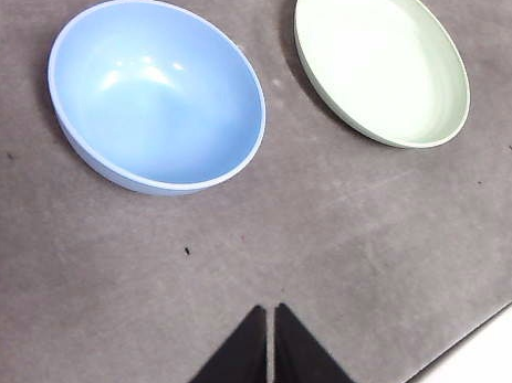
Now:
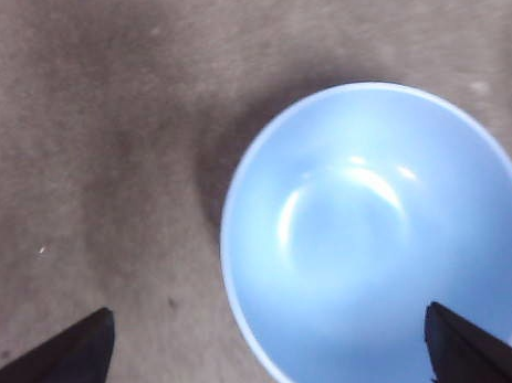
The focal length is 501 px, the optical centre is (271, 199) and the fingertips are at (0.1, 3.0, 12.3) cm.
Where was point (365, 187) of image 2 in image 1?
[152, 79]
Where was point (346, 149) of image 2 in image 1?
[136, 48]
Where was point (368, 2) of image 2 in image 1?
out of view
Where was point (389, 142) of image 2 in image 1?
[167, 46]
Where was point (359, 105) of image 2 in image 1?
[145, 15]
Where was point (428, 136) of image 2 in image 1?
[194, 44]
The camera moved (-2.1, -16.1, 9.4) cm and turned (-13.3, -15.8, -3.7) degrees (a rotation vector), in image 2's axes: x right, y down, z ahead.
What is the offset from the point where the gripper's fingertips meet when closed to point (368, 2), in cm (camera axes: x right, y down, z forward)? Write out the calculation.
Same point in image 1: out of view, so can't triangulate
Estimated depth ≈ 28.2 cm
Right of the camera = (x - centre x) * depth / focal length = (368 - 271) * 28.2 / 501 = 5.5 cm
Down from the camera = (y - centre y) * depth / focal length = (2 - 199) * 28.2 / 501 = -11.1 cm
Offset = (right, down, depth) - fingertips = (5.5, -11.1, 28.2) - (0.1, 3.0, 12.3) = (5.4, -14.1, 15.9) cm
Between the fingers? no
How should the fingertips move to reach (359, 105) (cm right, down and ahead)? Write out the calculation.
Same point in image 1: (145, 15)
Lens distortion: small
With the camera's turn undone = (145, 15) rotated by (13.3, 15.8, 3.7) degrees = (297, -129)
Disparity in y = -129 - 105 = -234 px
Pixels from centre = -129 - 199 = -328 px
Depth = (focal length * move down - pixels from centre * move ahead) / disparity = (501 * (-16.1) - (-328) * 9.4) / (-234) = (-8066.1 - (-3083.2)) / (-234) = -4982.9 / (-234) = 21.3 cm
Right of the camera = (x - centre x) * depth / focal length = (359 - 271) * 21.3 / 501 = 3.7 cm
Down from the camera = (y - centre y) * depth / focal length = (105 - 199) * 21.3 / 501 = -4.0 cm
Offset = (right, down, depth) - fingertips = (3.7, -4.0, 21.3) - (0.1, 3.0, 12.3) = (3.6, -7.0, 9.0) cm
Between the fingers? no
